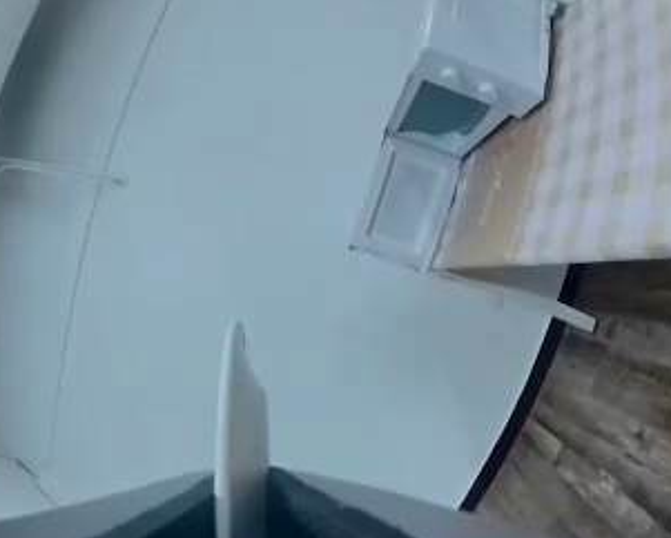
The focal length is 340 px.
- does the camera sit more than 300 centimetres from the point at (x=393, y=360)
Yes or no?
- No
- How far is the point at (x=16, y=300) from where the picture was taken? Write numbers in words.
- One hundred twenty-three centimetres
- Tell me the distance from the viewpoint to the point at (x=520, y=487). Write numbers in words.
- One hundred seventeen centimetres
